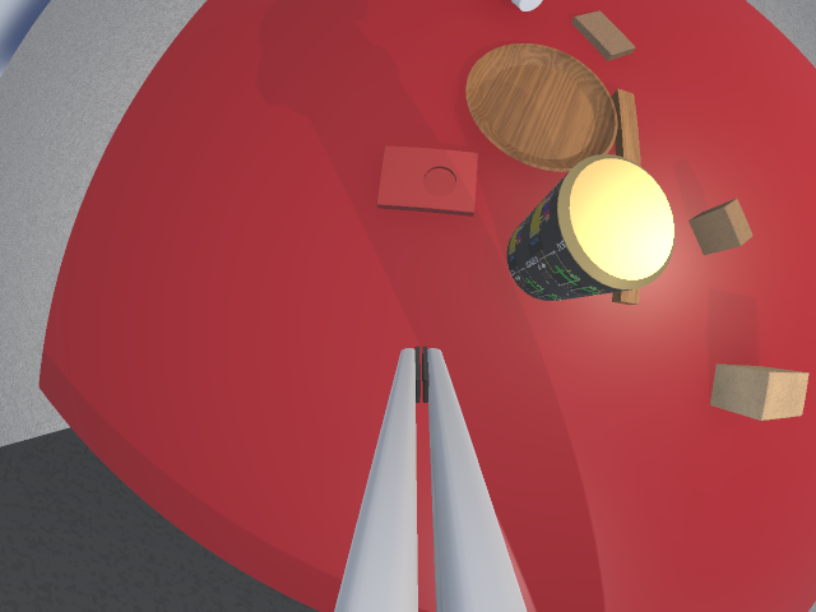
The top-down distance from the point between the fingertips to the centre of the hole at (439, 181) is 0.115 m.
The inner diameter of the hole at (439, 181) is 0.025 m.
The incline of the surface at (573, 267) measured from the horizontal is 89°.
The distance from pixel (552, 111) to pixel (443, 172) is 0.117 m.
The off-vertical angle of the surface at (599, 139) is 50°.
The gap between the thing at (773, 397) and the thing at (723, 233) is 0.102 m.
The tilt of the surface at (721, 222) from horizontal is 90°.
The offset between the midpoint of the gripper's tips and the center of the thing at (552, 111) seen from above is 0.215 m.
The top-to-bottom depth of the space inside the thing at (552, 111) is 0.013 m.
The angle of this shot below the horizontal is 86°.
